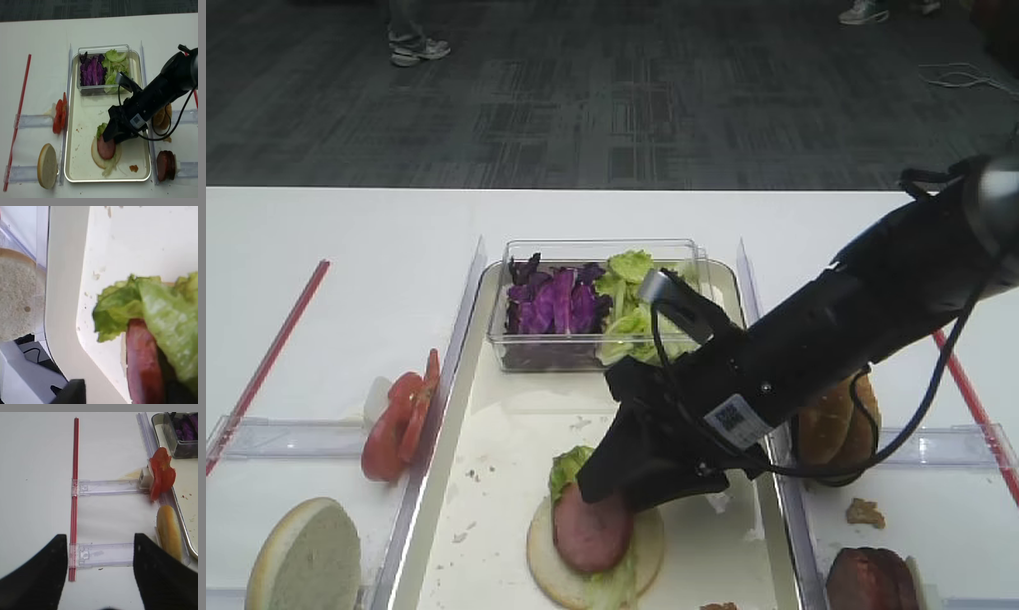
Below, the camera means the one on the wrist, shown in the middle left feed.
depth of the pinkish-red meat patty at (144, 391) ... 11 centimeters
